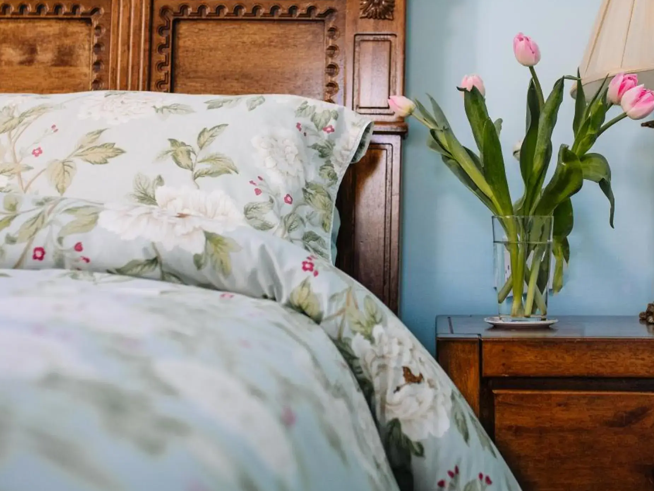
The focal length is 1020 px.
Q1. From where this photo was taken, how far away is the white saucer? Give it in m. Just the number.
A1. 1.46

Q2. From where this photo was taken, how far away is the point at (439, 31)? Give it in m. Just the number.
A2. 1.79

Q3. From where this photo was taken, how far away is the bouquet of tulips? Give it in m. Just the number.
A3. 1.51

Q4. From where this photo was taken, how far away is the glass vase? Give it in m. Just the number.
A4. 1.48

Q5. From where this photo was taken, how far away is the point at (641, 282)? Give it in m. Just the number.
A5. 1.75

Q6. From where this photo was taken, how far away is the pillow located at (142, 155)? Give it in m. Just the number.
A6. 1.37

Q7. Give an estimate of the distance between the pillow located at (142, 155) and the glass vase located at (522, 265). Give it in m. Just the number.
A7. 0.56

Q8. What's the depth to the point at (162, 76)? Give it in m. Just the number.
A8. 1.74

